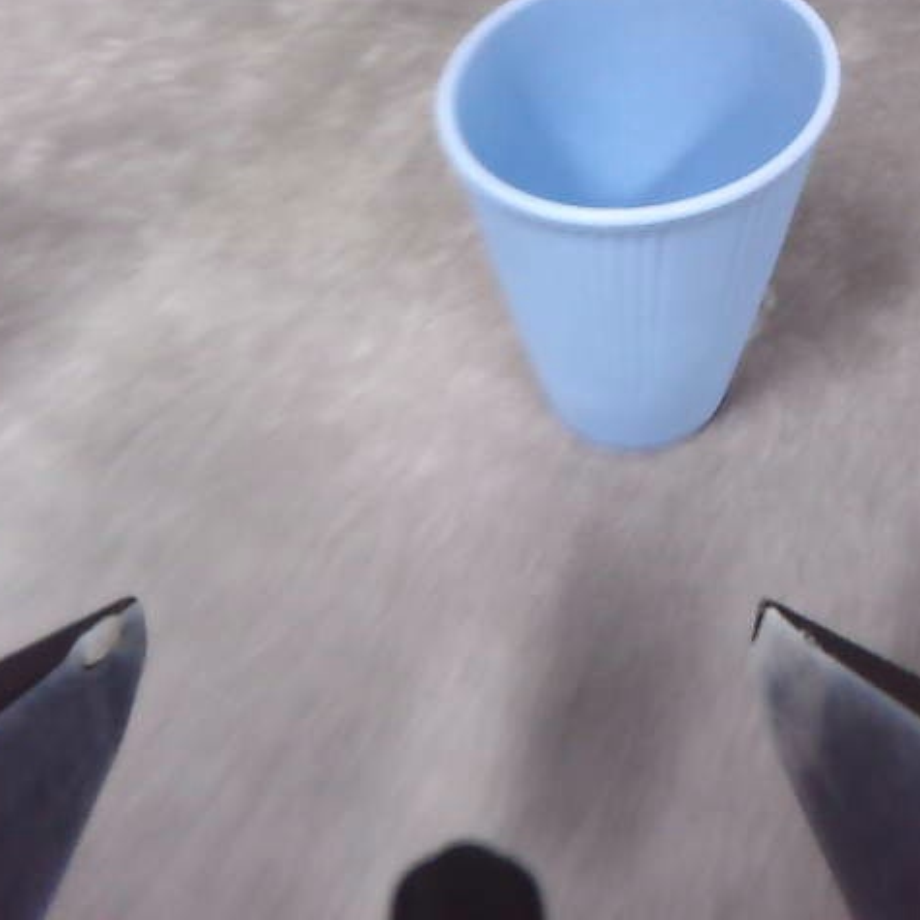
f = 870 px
The cup - up or down from the gripper axis in the wrist image?
up
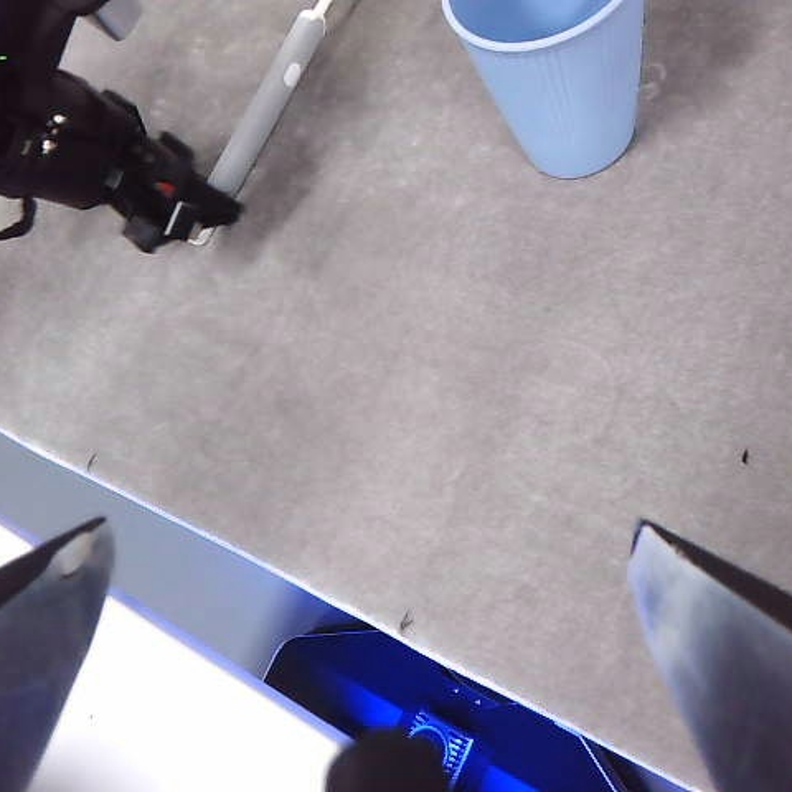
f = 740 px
The cup - up or down from the gripper axis in the wrist image?
up
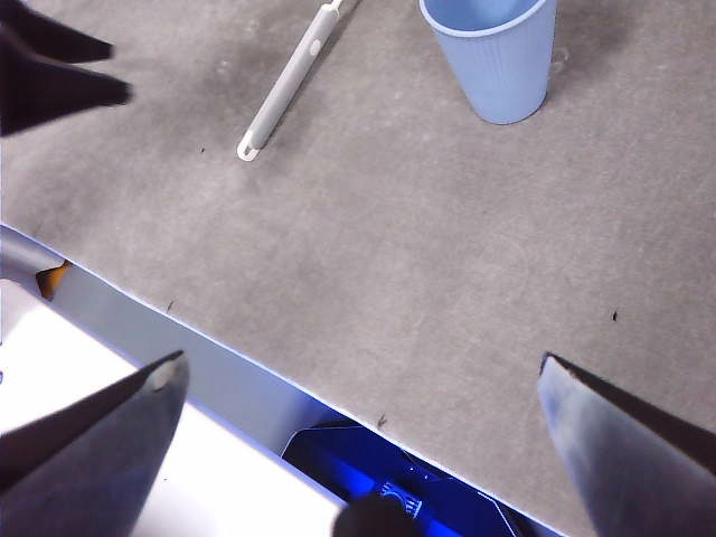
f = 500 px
The slim pale-grey handle - up or down from the gripper axis in the wrist image?
up
